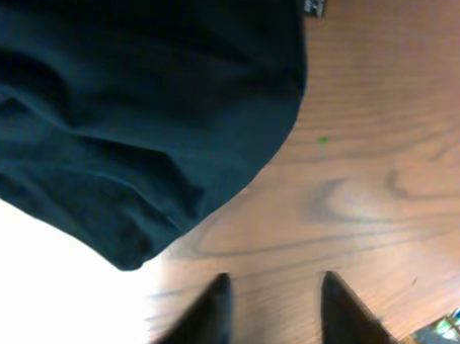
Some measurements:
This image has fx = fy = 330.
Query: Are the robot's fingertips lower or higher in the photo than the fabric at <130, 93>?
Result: lower
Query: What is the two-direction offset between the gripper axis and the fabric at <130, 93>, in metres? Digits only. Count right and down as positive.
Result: [-0.066, -0.044]
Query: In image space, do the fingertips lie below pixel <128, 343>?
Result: no
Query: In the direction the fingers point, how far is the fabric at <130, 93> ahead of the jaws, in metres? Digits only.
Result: 0.077
